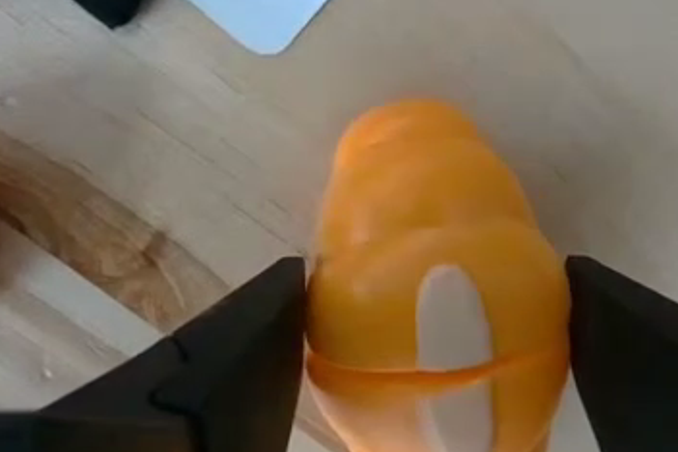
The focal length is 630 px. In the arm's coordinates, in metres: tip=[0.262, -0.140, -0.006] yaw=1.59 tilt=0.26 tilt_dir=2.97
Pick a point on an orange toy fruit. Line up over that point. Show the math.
Orange toy fruit: pixel (437, 311)
Spot straight below the gripper: (446, 290)
Offset right in the image ≈ -0.005 m
Offset up in the image ≈ 0.003 m
Image right, in the arm's axes = (cos(yaw), sin(yaw)) = (cos(1.59), sin(1.59)) = (-0.019, 1.000)
Image up, in the arm's axes = (-sin(yaw), cos(yaw)) = (-1.000, -0.019)
Move = offset right * image right + offset up * image up = -0.005 * (-0.019, 1.000) + 0.003 * (-1.000, -0.019) = (-0.003, -0.005) m
New position = tip + move = (0.262, -0.140) + (-0.003, -0.005) = (0.259, -0.145) m
Distance to move = sqrt((-0.003)^2 + (-0.005)^2) = 0.006 m
Lined up already (within 0.02 m)? 0.006 < 0.02, so yes
